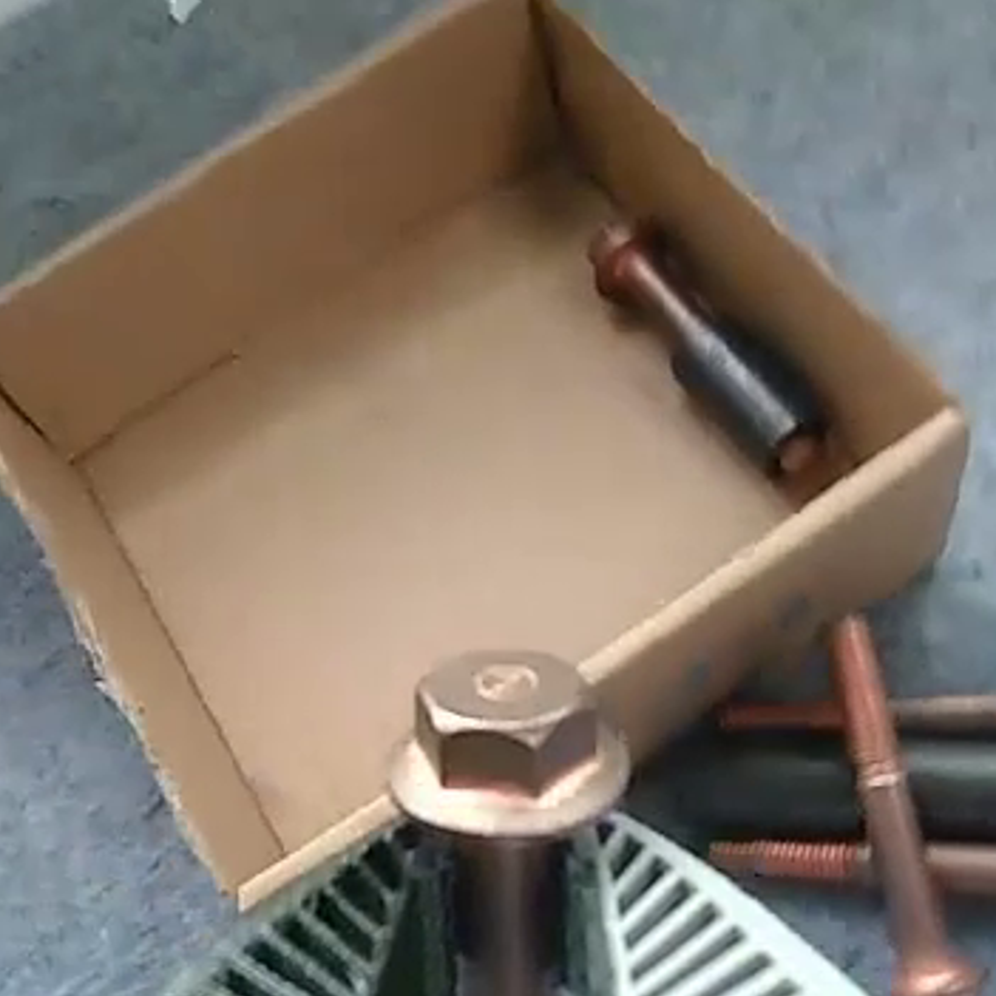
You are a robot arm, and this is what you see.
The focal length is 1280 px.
> Looking at the cardboard box, how wide is it? Round it.
6 inches
> Distance of the cardboard box from the lens? Round it.
12 inches
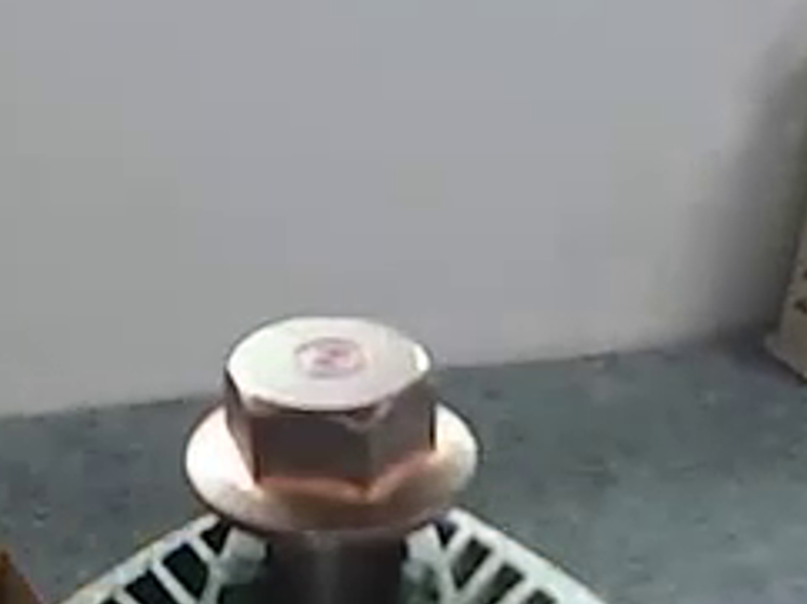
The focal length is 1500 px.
> Distance of the bolt located at (331, 402) from the lens? Round it.
5 inches
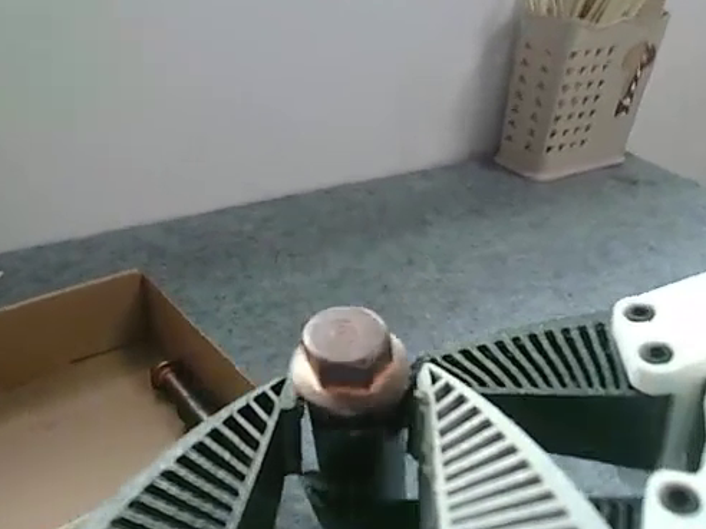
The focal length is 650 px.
> Distance of the cardboard box from the lens? Round it.
14 inches
